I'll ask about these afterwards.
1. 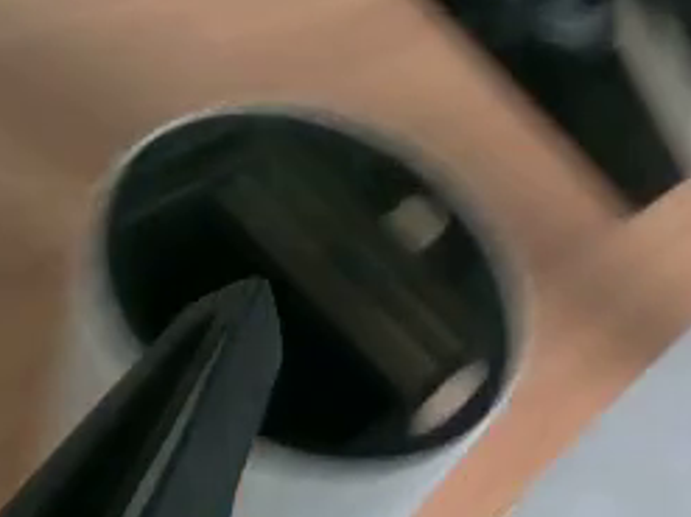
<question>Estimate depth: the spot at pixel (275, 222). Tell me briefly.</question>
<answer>31.6 cm, roughly.</answer>
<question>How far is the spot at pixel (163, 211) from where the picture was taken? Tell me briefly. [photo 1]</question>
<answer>30.0 cm or so.</answer>
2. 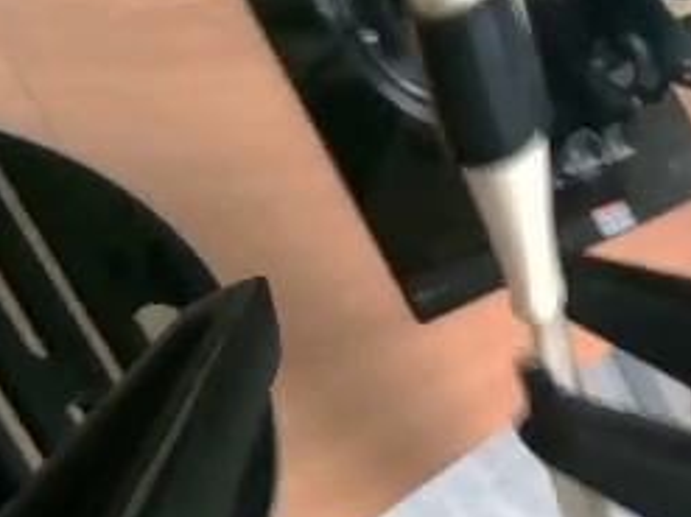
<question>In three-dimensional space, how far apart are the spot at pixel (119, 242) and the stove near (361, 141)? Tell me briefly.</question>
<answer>43.8 cm</answer>
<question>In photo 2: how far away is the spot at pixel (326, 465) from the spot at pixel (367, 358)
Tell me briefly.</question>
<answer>approx 9.1 cm</answer>
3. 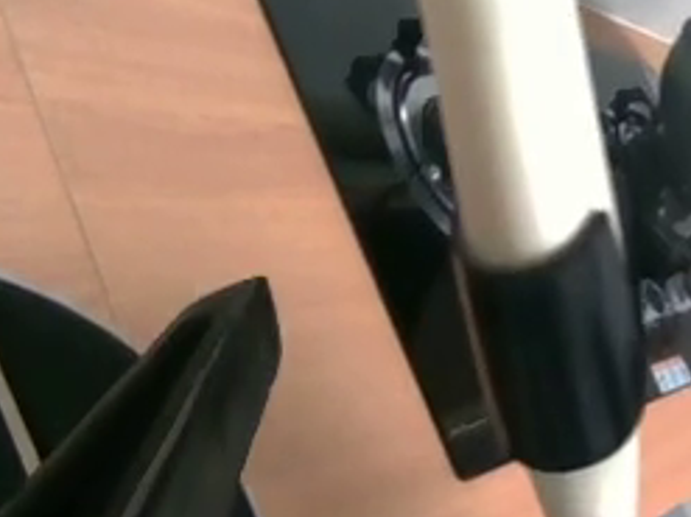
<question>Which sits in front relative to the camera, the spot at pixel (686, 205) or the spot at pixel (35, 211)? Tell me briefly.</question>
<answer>Pretty sure it's the spot at pixel (35, 211).</answer>
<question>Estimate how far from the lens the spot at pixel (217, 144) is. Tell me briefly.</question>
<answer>54.6 cm or so.</answer>
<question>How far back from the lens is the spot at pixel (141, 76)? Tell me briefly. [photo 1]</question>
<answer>Roughly 58.2 cm from the viewpoint.</answer>
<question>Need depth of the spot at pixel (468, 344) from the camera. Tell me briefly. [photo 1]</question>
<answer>Roughly 31.9 cm.</answer>
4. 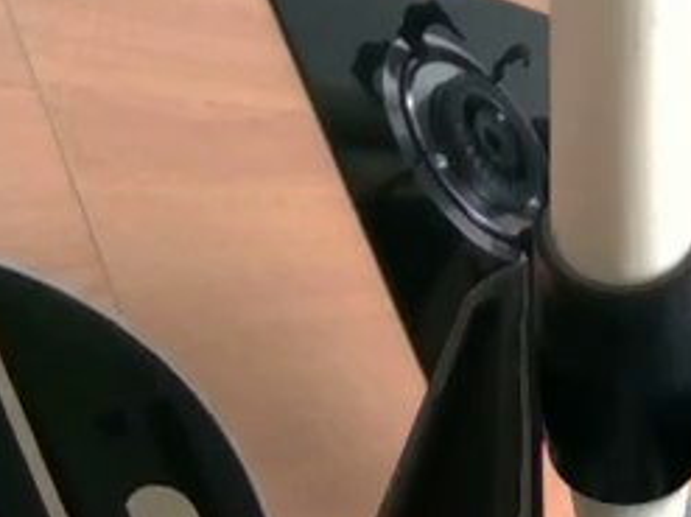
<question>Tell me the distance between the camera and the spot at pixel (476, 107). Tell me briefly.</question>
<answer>Close to 72.9 cm.</answer>
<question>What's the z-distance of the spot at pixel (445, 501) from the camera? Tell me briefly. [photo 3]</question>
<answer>Depth: 55.5 cm.</answer>
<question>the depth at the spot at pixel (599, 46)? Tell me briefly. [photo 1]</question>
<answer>About 80.9 cm from the camera.</answer>
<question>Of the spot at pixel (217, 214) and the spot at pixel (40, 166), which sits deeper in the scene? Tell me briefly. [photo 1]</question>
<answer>I'd go with the spot at pixel (40, 166).</answer>
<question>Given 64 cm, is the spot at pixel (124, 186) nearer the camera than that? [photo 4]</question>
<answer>Yep</answer>
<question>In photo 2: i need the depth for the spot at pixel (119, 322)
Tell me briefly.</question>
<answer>I'd estimate 24.1 cm.</answer>
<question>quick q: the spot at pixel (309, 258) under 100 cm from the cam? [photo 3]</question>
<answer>Yep</answer>
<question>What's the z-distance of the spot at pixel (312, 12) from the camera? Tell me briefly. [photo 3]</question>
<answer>I'd say 67.0 cm.</answer>
